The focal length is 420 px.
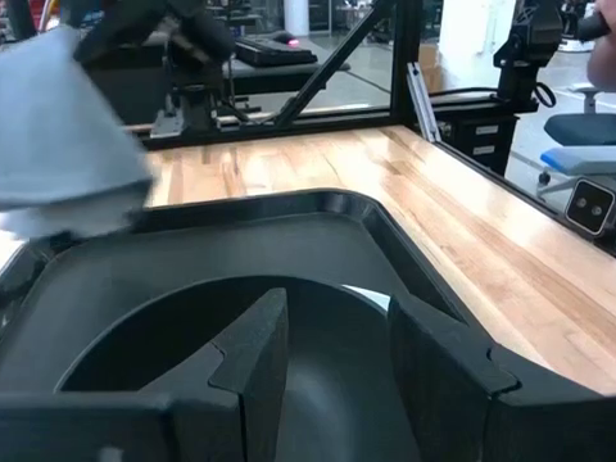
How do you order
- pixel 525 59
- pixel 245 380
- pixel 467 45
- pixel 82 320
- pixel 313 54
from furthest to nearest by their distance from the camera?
pixel 467 45
pixel 313 54
pixel 525 59
pixel 82 320
pixel 245 380

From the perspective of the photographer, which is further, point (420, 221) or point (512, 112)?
point (512, 112)

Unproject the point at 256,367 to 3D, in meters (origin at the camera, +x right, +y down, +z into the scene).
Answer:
(-0.008, 0.022, 0.066)

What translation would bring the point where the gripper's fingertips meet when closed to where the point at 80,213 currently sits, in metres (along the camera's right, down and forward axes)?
(-0.164, -0.032, 0.171)

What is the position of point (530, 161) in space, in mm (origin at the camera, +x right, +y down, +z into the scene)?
(1563, -490, 2937)

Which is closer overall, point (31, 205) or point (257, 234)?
point (31, 205)

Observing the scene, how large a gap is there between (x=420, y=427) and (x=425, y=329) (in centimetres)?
2.1

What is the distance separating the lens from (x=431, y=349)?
0.255 ft

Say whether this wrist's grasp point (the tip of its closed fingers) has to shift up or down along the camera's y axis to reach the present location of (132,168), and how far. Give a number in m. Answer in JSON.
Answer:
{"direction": "up", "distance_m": 0.063}

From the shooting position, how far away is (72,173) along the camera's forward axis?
0.268 m

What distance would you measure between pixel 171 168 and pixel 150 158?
6.8cm

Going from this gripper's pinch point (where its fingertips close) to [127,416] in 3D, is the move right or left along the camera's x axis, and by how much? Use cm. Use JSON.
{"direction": "left", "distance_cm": 2.3}

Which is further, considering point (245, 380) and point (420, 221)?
point (420, 221)

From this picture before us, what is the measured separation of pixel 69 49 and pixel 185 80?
42.6 centimetres

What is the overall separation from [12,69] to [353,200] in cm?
31.7

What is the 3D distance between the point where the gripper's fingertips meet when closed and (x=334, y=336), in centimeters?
12.4

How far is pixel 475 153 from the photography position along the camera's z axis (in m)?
0.839

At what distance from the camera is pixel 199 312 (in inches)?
8.85

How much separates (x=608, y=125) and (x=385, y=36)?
1.992 meters

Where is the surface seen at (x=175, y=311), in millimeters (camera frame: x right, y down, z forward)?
(-71, 43, 218)

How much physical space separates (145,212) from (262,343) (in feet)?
1.311

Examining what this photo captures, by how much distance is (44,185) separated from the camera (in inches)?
10.39

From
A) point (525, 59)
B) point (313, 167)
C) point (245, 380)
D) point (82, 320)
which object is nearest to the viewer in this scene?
point (245, 380)

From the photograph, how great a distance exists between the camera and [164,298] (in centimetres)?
21.3

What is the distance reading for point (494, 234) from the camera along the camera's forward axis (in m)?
0.427

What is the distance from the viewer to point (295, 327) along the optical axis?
0.237 metres

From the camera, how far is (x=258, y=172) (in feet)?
1.953
